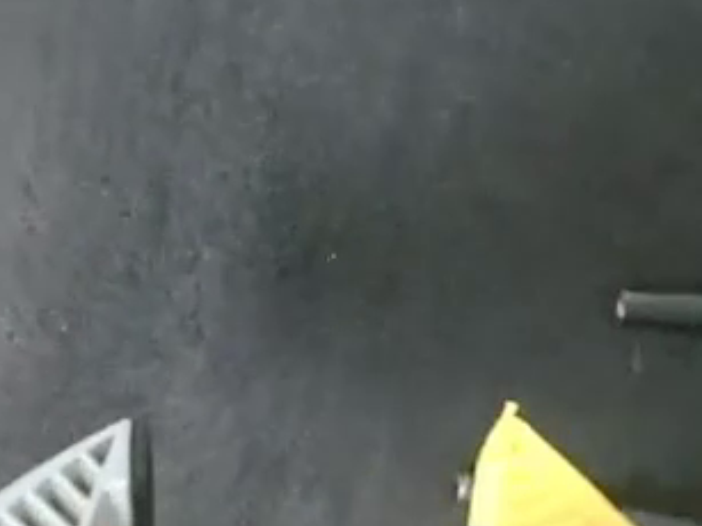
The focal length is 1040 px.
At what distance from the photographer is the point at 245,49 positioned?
139 mm

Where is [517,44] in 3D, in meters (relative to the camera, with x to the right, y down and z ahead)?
(0.022, -0.029, 0.144)

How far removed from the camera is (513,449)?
0.123m

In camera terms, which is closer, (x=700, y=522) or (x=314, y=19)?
(x=314, y=19)

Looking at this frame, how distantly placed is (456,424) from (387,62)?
0.054 m

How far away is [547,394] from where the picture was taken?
0.515 feet

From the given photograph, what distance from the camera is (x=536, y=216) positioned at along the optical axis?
0.150 m

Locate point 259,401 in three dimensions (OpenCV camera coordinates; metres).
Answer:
(-0.013, 0.020, 0.152)

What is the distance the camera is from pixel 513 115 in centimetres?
14.6

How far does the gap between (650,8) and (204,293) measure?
7.0 centimetres

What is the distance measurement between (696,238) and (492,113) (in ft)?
0.111

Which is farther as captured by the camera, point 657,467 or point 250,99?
point 657,467

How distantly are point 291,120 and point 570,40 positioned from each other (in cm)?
3.8

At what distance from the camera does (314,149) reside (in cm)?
14.4

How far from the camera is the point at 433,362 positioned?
154mm

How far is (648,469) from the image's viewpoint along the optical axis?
0.531 ft

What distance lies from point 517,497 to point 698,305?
0.056 meters

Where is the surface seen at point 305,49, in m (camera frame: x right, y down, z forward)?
(-0.006, -0.029, 0.140)

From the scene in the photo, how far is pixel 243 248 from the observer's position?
0.146m

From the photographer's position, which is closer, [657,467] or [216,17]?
[216,17]
